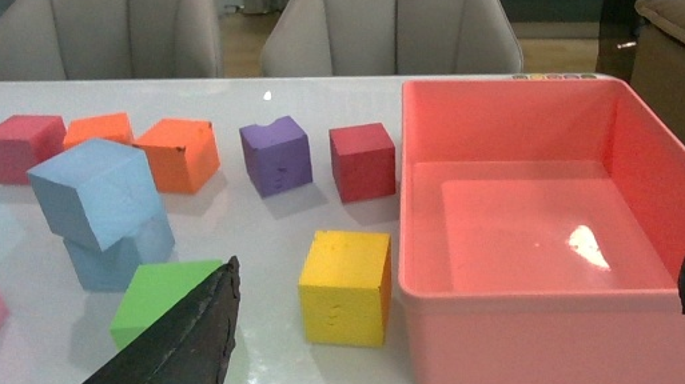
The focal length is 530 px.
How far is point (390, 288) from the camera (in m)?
0.42
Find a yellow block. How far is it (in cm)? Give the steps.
Pixel: (345, 282)
Endpoints: (342, 343), (348, 232)
Apparent span = sqrt((348 - 342)^2 + (343 - 232)^2) = 111 px
True span: about 8.3 cm
Depth = focal length * true span / apparent span = 530 * 8.3 / 111 = 39.6 cm
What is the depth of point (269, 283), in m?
0.47
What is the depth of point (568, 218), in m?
0.54
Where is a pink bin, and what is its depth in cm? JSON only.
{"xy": [556, 208], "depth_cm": 54.9}
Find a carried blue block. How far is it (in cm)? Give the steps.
Pixel: (95, 191)
Endpoints: (77, 145), (119, 240)
Apparent span = sqrt((119 - 77)^2 + (240 - 145)^2) = 104 px
True span: about 8.4 cm
Depth = focal length * true span / apparent span = 530 * 8.4 / 104 = 42.8 cm
